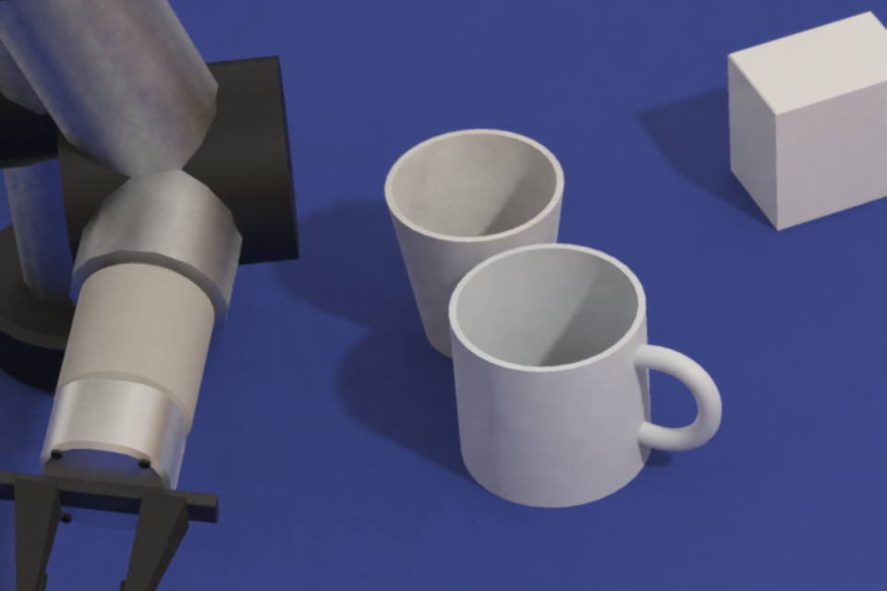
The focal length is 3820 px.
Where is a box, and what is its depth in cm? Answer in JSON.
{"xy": [811, 120], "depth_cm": 172.4}
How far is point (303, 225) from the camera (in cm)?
178.6
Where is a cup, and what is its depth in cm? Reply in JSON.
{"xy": [468, 204], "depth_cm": 171.8}
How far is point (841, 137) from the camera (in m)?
1.738
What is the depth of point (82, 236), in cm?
153.4
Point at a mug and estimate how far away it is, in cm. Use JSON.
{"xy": [569, 407], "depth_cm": 159.2}
